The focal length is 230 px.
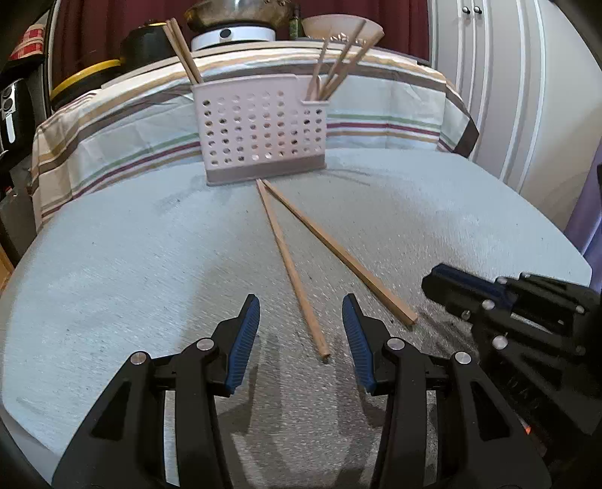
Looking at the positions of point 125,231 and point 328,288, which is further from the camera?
point 125,231

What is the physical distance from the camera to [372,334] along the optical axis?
86mm

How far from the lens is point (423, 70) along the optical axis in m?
0.414

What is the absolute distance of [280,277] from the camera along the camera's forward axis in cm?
17.8

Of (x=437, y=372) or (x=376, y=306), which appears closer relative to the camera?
(x=437, y=372)

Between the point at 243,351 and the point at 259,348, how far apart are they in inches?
2.14

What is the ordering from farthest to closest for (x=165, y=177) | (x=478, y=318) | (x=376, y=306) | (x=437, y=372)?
(x=165, y=177)
(x=376, y=306)
(x=478, y=318)
(x=437, y=372)

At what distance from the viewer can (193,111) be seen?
40.0 cm

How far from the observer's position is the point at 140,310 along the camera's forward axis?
148 millimetres

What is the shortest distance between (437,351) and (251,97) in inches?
12.79

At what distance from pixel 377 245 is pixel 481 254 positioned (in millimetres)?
123

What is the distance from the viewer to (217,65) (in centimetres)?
35.5

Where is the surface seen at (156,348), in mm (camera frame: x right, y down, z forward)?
(-100, 73, 126)

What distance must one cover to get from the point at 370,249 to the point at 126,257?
0.246m

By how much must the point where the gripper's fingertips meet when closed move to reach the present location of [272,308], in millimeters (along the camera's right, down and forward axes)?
(-20, 11, 27)

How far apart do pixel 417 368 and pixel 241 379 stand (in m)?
0.064

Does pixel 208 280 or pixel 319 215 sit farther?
pixel 319 215

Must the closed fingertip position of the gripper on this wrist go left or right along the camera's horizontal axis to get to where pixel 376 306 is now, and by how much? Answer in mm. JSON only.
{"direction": "right", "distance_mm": 54}

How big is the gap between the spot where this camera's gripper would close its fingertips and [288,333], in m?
0.027

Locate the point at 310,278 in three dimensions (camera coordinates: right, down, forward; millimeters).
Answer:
(7, 27, 178)

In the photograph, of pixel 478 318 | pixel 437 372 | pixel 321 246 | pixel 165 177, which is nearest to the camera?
pixel 437 372

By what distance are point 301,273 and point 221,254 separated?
75mm

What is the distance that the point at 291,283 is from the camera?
0.173 meters

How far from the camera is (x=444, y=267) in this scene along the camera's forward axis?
127 millimetres

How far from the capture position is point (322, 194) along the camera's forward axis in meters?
0.281

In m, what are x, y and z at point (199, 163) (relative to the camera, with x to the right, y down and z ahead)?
(-0.187, -0.145, 0.379)

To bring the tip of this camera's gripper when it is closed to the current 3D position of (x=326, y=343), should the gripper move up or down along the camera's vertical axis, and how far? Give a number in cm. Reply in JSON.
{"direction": "down", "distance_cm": 2.8}
